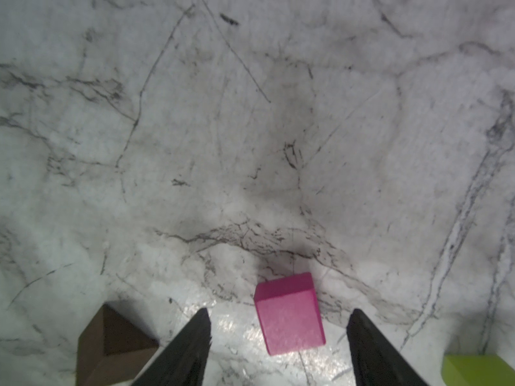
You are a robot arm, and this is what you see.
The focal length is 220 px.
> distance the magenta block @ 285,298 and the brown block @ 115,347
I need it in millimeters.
Somewhere around 90 mm.
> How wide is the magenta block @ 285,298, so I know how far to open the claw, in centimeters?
2.9 cm, roughly.
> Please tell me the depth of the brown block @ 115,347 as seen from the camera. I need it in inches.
4.3 in, roughly.
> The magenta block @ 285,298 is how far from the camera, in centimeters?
Estimated at 10.2 cm.
